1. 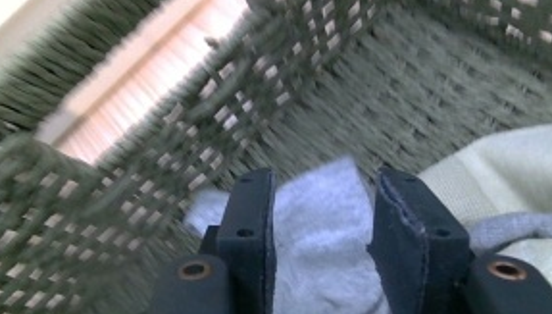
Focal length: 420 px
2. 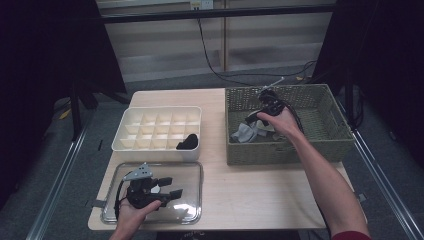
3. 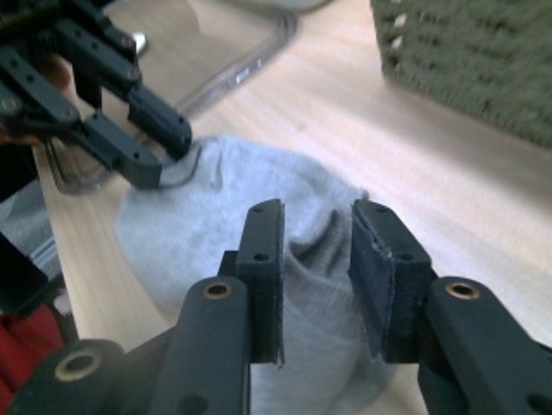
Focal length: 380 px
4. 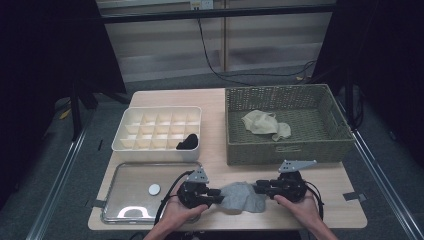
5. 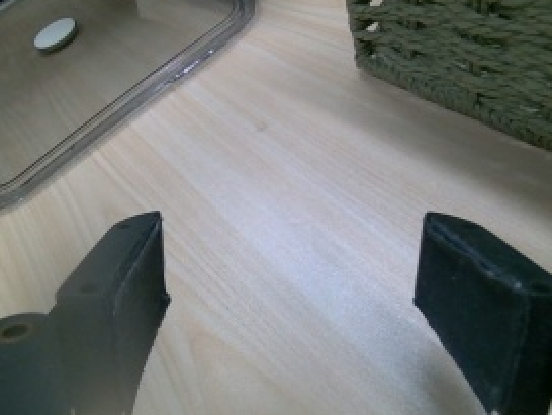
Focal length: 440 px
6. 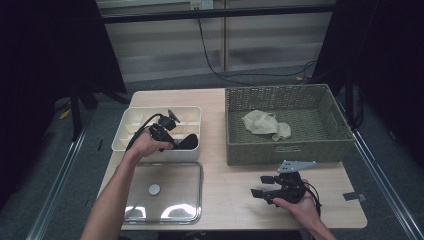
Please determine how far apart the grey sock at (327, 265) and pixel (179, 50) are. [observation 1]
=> From the grey sock at (327, 265) to pixel (179, 50) it is 160 mm.
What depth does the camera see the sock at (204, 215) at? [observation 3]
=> The sock at (204, 215) appears at a camera distance of 164 mm.
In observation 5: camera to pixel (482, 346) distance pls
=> Relative to the camera, pixel (482, 346) sits at a depth of 77 mm.
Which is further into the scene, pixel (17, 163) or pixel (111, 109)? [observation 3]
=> Seen from the camera, of pixel (17, 163) and pixel (111, 109) the further one is pixel (17, 163).
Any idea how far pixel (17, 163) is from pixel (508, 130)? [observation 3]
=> Measured point to point, pixel (17, 163) and pixel (508, 130) are 1501 mm apart.
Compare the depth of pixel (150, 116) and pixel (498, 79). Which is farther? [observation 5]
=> Seen from the camera, of pixel (150, 116) and pixel (498, 79) the further one is pixel (150, 116).
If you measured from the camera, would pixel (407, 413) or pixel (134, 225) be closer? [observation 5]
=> For pixel (407, 413) versus pixel (134, 225), closer to the camera is pixel (134, 225).
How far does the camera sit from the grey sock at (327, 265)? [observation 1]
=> Measured from the camera, the grey sock at (327, 265) is 159 mm away.
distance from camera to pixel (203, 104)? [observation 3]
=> The picture puts pixel (203, 104) at a depth of 248 mm.
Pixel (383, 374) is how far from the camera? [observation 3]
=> Seen from the camera, pixel (383, 374) lies at a depth of 107 mm.
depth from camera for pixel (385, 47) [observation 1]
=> Relative to the camera, pixel (385, 47) sits at a depth of 207 mm.
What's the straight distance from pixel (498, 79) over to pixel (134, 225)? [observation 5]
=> The estimated distance from pixel (134, 225) to pixel (498, 79) is 126 mm.
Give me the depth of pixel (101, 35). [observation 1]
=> The camera is separated from pixel (101, 35) by 117 mm.
